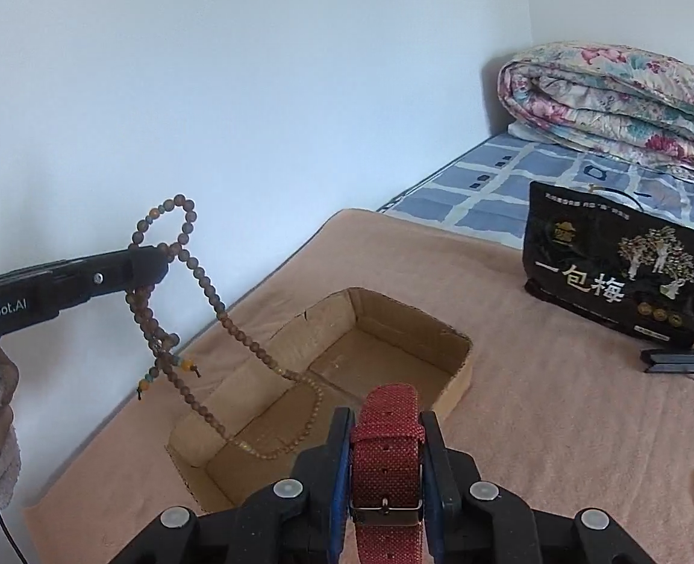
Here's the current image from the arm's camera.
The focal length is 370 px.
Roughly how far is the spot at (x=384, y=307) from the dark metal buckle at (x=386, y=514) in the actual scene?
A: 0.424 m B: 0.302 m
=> B
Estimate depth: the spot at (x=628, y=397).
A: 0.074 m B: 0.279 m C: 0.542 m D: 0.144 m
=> B
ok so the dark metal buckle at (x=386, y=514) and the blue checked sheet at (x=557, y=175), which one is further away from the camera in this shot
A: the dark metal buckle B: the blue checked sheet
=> B
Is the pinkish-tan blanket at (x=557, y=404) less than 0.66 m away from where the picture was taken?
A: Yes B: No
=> A
